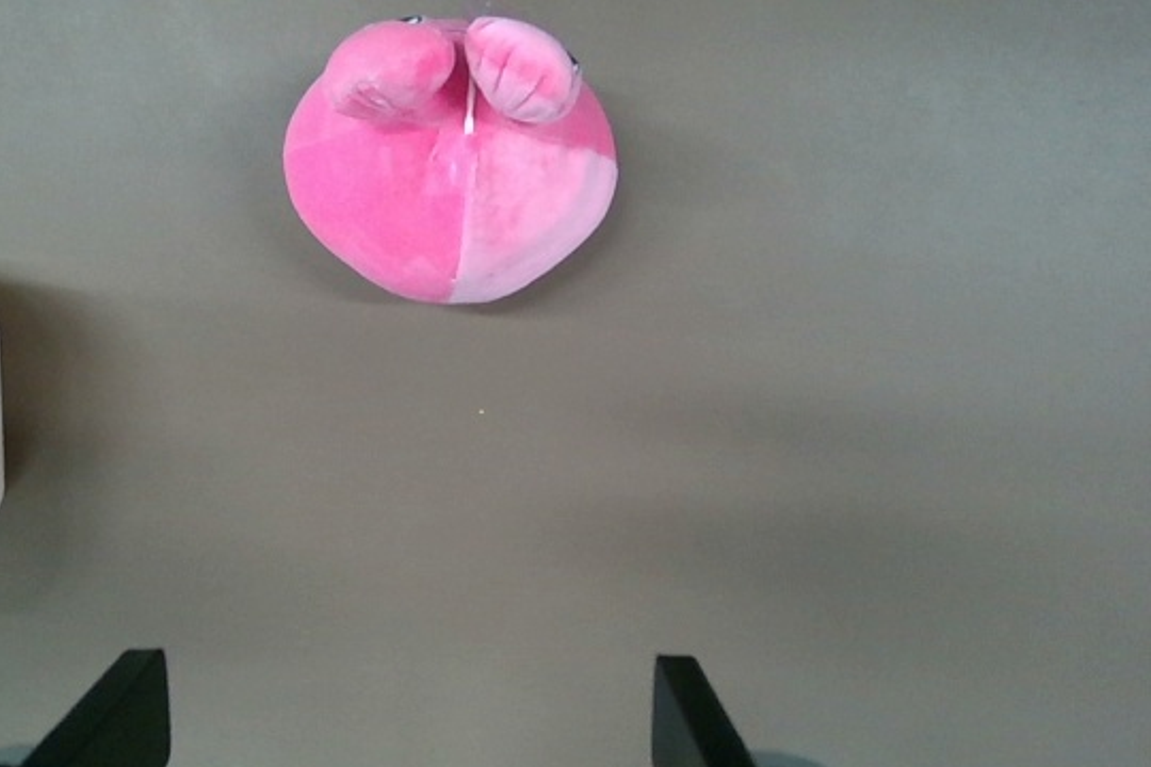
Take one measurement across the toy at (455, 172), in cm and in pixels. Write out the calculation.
True span ≈ 17.2 cm
Endpoints: (303, 99), (587, 236)
Apparent span = √((587 - 303)² + (236 - 99)²) = 315 px
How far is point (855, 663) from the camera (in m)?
0.603
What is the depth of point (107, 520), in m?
0.594
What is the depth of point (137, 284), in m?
0.558
